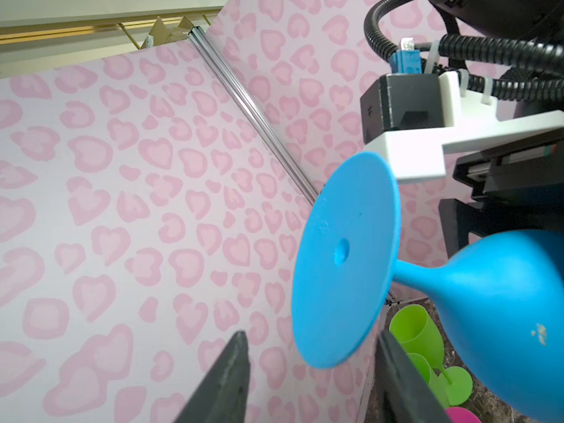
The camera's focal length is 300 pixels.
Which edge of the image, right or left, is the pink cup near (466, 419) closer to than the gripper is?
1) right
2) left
1) right
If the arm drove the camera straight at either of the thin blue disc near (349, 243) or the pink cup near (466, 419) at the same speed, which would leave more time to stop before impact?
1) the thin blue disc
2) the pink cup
2) the pink cup
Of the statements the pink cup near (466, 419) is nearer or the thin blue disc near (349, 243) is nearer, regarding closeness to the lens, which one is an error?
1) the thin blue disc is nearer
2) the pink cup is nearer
2) the pink cup is nearer
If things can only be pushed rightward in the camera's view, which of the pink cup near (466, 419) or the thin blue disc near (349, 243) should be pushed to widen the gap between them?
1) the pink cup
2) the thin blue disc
1) the pink cup
